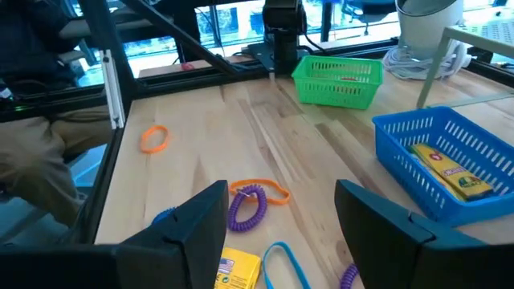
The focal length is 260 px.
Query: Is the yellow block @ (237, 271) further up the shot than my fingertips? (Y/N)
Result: N.
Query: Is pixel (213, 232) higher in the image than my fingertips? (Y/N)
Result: N.
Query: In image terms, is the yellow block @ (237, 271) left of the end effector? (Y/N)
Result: Y
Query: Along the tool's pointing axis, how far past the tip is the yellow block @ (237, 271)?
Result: Approx. 8.1 centimetres.
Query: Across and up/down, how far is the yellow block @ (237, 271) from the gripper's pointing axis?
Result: 3.3 centimetres to the left, 13.3 centimetres down.
